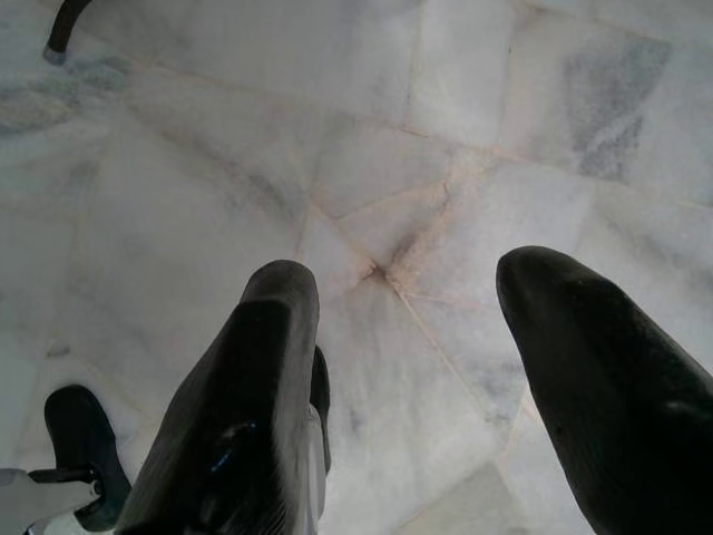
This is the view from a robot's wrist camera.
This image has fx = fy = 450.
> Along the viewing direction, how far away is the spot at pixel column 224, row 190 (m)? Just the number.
0.655
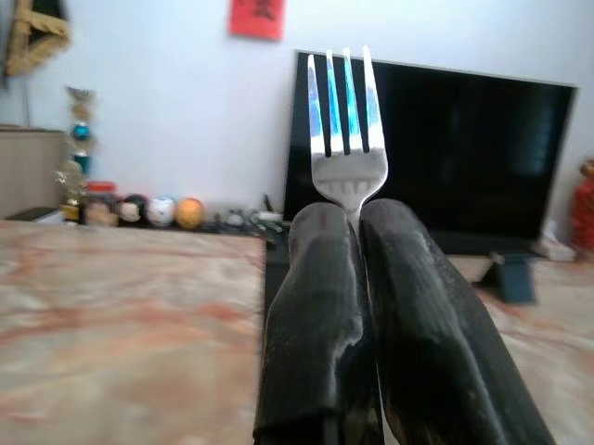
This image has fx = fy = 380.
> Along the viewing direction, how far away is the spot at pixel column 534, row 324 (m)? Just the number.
0.545
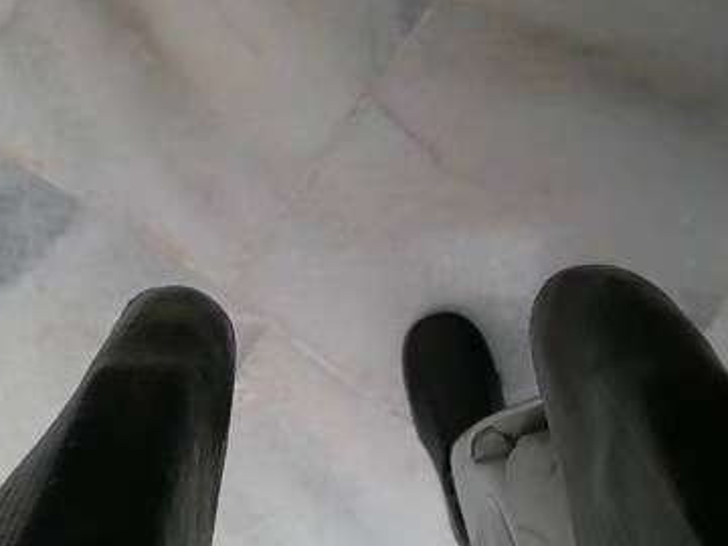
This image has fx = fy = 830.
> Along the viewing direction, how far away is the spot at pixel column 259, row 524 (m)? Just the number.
0.659
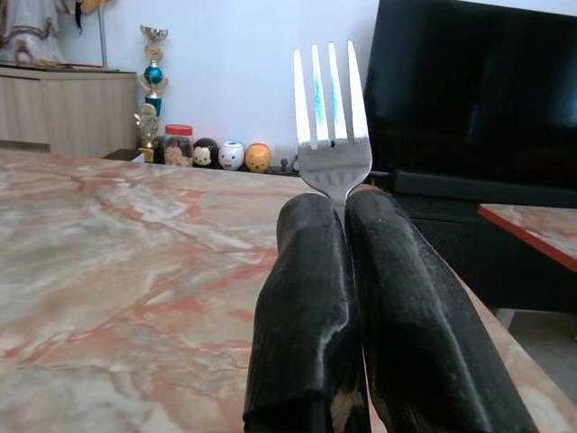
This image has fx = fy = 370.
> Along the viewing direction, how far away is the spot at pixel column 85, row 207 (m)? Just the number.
0.555
